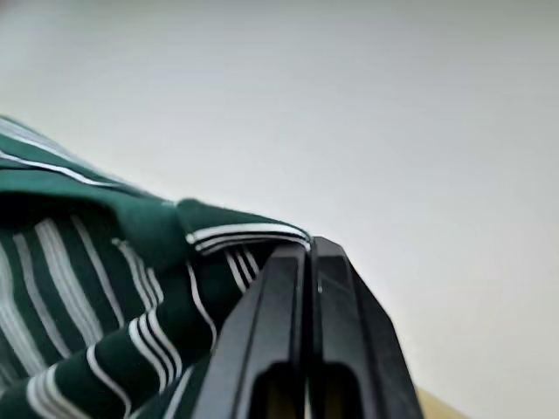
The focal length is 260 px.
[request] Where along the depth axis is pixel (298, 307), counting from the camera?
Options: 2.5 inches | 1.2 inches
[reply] 2.5 inches
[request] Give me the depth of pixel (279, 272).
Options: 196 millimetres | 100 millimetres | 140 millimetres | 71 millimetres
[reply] 71 millimetres
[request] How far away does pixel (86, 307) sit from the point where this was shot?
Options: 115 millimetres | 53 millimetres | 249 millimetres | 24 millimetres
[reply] 115 millimetres
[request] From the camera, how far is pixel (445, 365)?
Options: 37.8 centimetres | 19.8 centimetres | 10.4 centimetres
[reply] 19.8 centimetres
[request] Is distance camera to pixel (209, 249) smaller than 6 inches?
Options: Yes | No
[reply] Yes
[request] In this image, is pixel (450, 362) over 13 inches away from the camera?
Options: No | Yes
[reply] No
